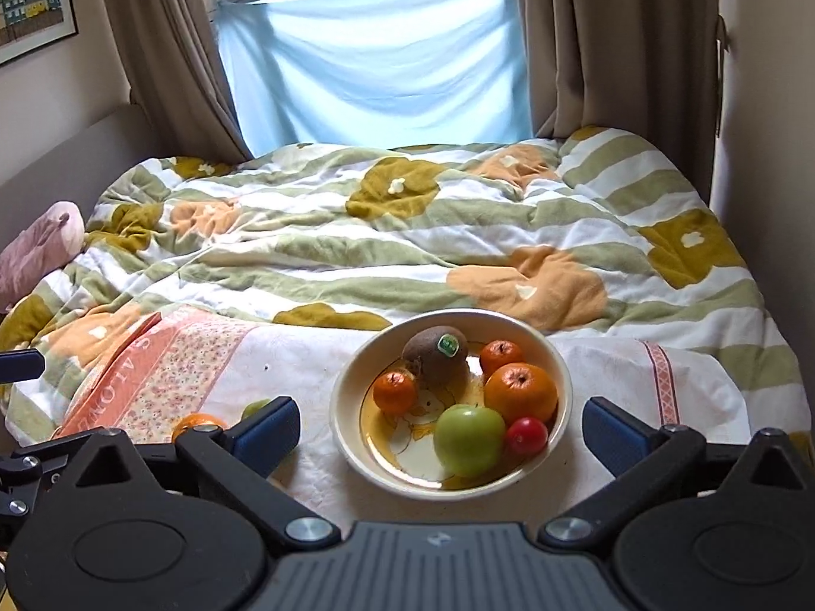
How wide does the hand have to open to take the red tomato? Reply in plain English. Roughly 3.1 cm.
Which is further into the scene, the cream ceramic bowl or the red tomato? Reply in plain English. the cream ceramic bowl
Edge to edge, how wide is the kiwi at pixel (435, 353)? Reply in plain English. Around 5.8 cm, I'd say.
